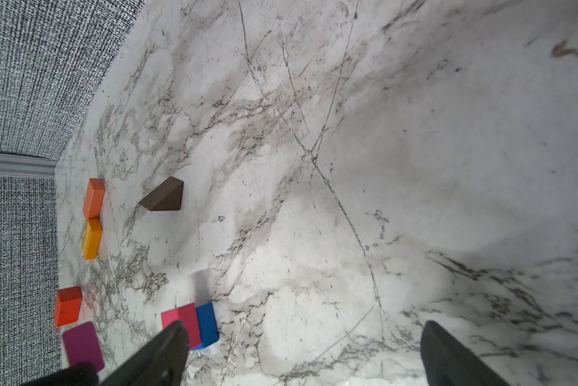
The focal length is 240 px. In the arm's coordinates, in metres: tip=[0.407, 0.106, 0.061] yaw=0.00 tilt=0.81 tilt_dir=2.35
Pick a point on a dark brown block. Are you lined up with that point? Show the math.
Dark brown block: pixel (163, 200)
Spot straight below the gripper: (353, 302)
Offset right in the picture: about -0.185 m
Offset up in the picture: about 0.059 m
Picture right, in the arm's axes = (cos(yaw), sin(yaw)) = (cos(0.00), sin(0.00)) = (1.000, 0.000)
Picture up, in the arm's axes = (-sin(yaw), cos(yaw)) = (0.000, 1.000)
Move = offset right * picture right + offset up * picture up = -0.185 * (1.000, 0.000) + 0.059 * (0.000, 1.000) = (-0.185, 0.059) m
Goal = tip + move = (0.407, 0.106) + (-0.185, 0.059) = (0.222, 0.165) m
Length of the move = sqrt((-0.185)^2 + 0.059^2) = 0.194 m
Lined up (within 0.02 m)? 0.194 >= 0.02, so no
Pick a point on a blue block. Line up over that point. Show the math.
Blue block: pixel (204, 312)
Spot straight below the gripper: (353, 302)
Offset right in the picture: about -0.131 m
Offset up in the picture: about -0.030 m
Picture right, in the arm's axes = (cos(yaw), sin(yaw)) = (cos(0.00), sin(0.00)) = (1.000, 0.000)
Picture up, in the arm's axes = (-sin(yaw), cos(yaw)) = (0.000, 1.000)
Move = offset right * picture right + offset up * picture up = -0.131 * (1.000, 0.000) + (-0.030) * (0.000, 1.000) = (-0.131, -0.030) m
Goal = tip + move = (0.407, 0.106) + (-0.131, -0.030) = (0.276, 0.076) m
Length of the move = sqrt((-0.131)^2 + (-0.030)^2) = 0.134 m
Lined up before moving (within 0.02 m)? 0.134 >= 0.02, so no
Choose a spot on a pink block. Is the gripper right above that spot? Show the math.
Pink block: pixel (82, 346)
Spot straight below the gripper: (353, 302)
Offset right in the picture: about -0.147 m
Offset up in the picture: about -0.032 m
Picture right, in the arm's axes = (cos(yaw), sin(yaw)) = (cos(0.00), sin(0.00)) = (1.000, 0.000)
Picture up, in the arm's axes = (-sin(yaw), cos(yaw)) = (0.000, 1.000)
Move = offset right * picture right + offset up * picture up = -0.147 * (1.000, 0.000) + (-0.032) * (0.000, 1.000) = (-0.147, -0.032) m
Goal = tip + move = (0.407, 0.106) + (-0.147, -0.032) = (0.260, 0.074) m
Length of the move = sqrt((-0.147)^2 + (-0.032)^2) = 0.150 m
Lined up (within 0.02 m)? 0.150 >= 0.02, so no
